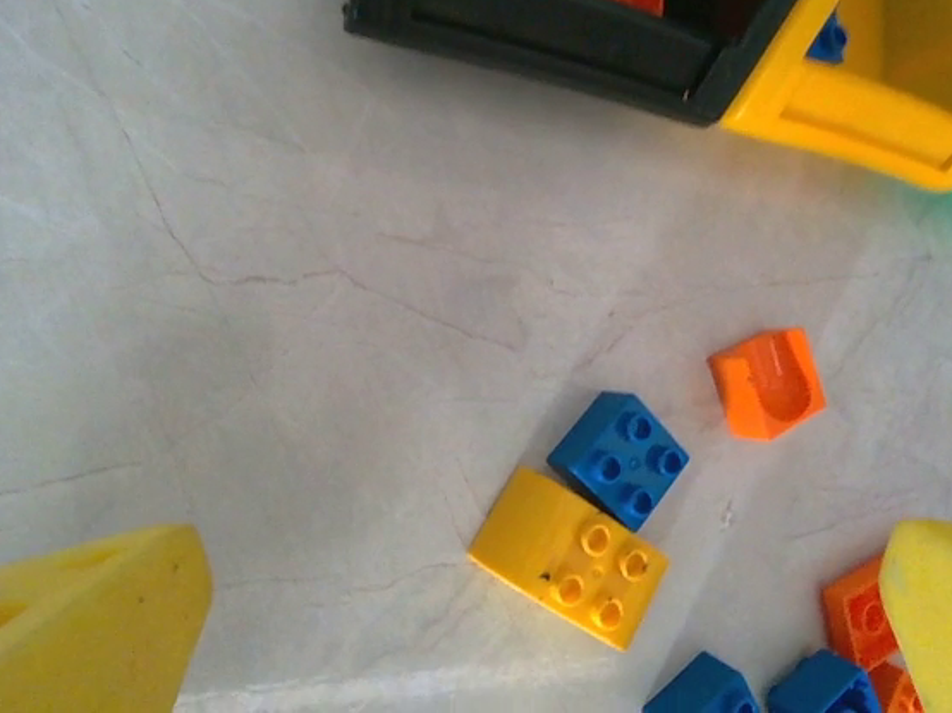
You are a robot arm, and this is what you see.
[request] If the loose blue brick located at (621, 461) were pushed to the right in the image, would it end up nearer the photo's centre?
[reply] no
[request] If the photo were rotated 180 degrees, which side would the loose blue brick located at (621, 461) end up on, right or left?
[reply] left
